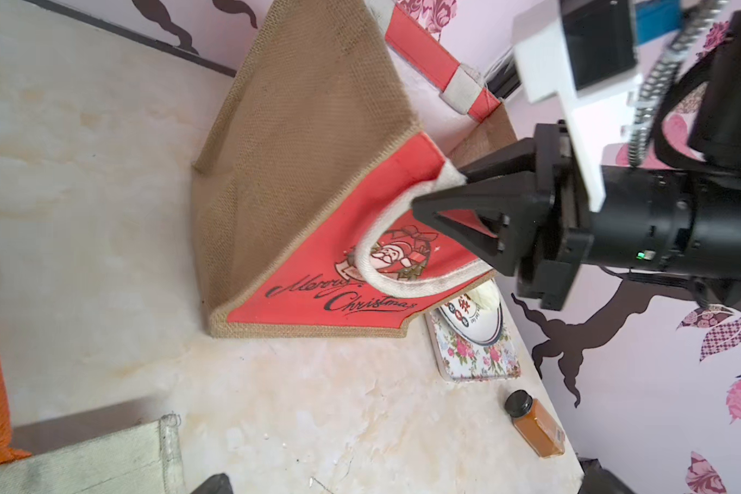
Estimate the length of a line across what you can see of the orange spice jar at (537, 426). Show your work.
Real size ≈ 11.7 cm
Opposite edges: (511, 394), (560, 454)
Apparent size = √((560 − 511)² + (454 − 394)²) = 77 px
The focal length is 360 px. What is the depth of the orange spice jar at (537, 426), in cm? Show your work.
Depth = focal length × real size ÷ apparent size = 360 × 11.7 ÷ 77 = 54.7 cm
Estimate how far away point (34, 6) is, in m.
0.336
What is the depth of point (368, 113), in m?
0.213
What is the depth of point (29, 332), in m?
0.240
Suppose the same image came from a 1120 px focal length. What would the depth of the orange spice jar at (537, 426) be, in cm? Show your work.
Depth = focal length × real size ÷ apparent size = 1120 × 11.7 ÷ 77 = 170.2 cm
